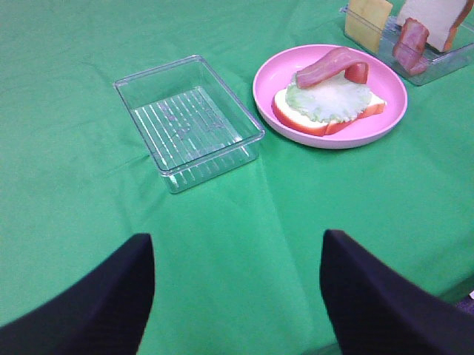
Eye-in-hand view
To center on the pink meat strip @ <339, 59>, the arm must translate right.
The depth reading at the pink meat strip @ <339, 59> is 50.7 cm.
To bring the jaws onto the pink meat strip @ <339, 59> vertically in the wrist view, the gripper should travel 2.4 cm up.
